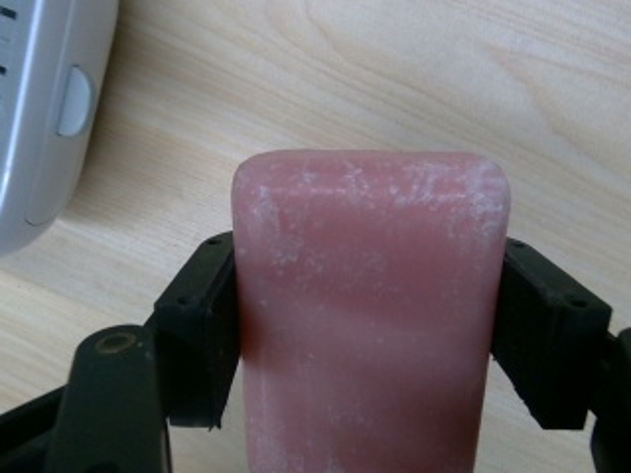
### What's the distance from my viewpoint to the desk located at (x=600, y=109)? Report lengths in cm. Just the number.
14.3

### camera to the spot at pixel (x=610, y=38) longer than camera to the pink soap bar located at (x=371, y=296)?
Yes

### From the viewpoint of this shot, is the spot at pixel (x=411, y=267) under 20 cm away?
Yes

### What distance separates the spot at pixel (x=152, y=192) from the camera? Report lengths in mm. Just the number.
172

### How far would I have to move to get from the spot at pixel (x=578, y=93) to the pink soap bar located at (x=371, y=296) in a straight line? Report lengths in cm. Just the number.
12.3

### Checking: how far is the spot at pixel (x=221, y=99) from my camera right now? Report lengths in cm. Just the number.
16.1

